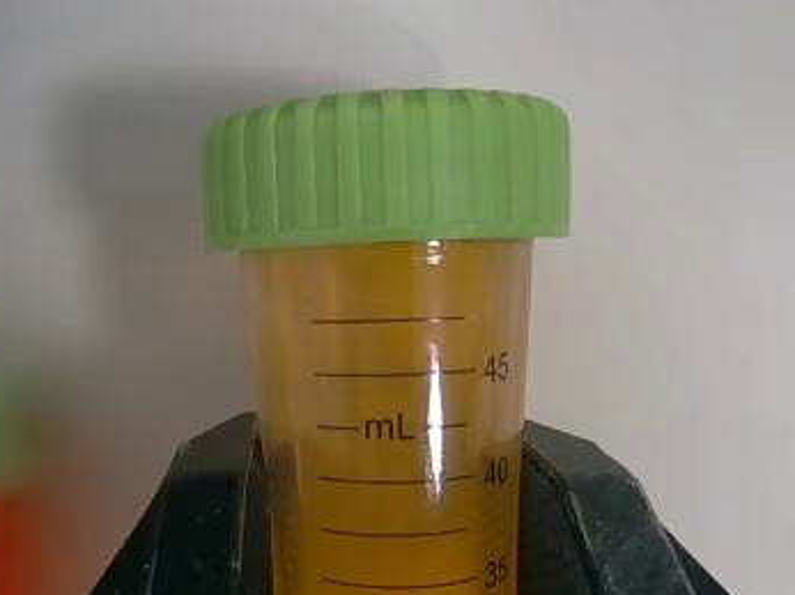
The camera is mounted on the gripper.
object length the pale green cap at pixel (377, 164) ... 33 millimeters.
the pale green cap at pixel (377, 164) physical width ... 12 millimeters.
the pale green cap at pixel (377, 164) depth estimate ... 75 millimeters.
